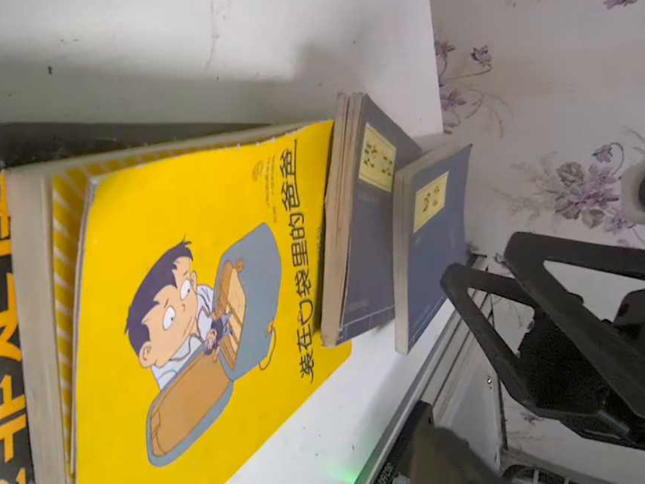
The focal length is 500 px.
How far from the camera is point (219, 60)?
0.797 feet

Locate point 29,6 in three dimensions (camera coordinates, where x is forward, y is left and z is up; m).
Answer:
(0.156, 0.104, 0.079)

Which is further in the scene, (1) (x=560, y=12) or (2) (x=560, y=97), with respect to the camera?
(2) (x=560, y=97)

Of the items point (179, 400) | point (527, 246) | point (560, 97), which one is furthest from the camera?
point (560, 97)

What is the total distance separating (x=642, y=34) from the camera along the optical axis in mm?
501

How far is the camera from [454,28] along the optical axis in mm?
559

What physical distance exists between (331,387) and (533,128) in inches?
14.15

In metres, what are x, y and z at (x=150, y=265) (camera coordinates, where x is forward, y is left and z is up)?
(0.164, 0.058, -0.007)

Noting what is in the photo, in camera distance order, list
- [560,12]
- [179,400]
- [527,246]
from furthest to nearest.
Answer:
1. [560,12]
2. [527,246]
3. [179,400]

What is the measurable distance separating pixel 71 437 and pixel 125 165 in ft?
0.261

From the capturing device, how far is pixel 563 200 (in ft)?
1.977

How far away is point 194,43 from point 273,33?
0.211 ft

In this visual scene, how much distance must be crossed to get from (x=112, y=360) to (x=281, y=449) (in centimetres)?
19.1

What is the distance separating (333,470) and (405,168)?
0.209m

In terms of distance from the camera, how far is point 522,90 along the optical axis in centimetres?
56.4

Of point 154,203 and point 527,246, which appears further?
point 527,246

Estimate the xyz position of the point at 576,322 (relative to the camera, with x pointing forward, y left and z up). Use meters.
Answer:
(0.249, -0.103, -0.029)

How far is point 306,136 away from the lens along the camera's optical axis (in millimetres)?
256

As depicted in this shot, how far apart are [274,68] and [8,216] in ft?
0.600

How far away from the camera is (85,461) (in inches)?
6.09

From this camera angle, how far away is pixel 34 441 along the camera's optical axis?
0.511 feet

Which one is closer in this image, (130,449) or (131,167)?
(131,167)

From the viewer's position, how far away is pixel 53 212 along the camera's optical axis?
0.424 ft
